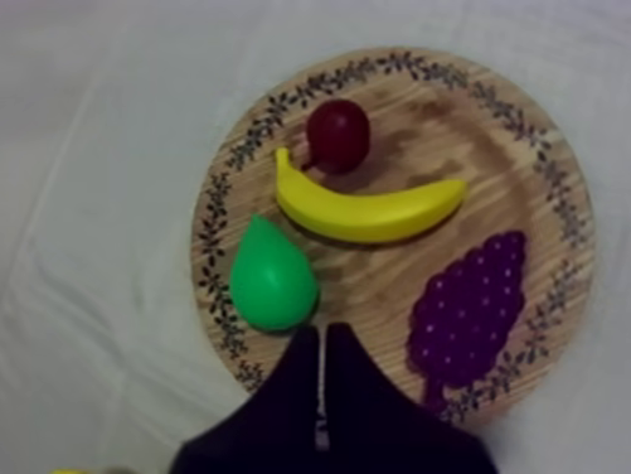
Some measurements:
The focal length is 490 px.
How far is the surface at column 195, row 235 from where the picture was taken? I need it in millimeters.
Answer: around 419 mm
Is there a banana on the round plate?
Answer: Yes, there is.
Which sits further from the lens, the surface at column 396, row 111 or the pear @ column 273, row 276?
Answer: the surface at column 396, row 111
Which one is less deep in the scene, the grapes @ column 467, row 315 or the surface at column 146, row 245?
Answer: the grapes @ column 467, row 315
What's the camera depth reading for the surface at column 389, row 347? I need it in millimeters.
Answer: around 360 mm
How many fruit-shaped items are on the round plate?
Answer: Four
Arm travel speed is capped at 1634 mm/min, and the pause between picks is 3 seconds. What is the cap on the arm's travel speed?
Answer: 1634 mm/min
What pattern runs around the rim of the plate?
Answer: Dark leafy sprigs
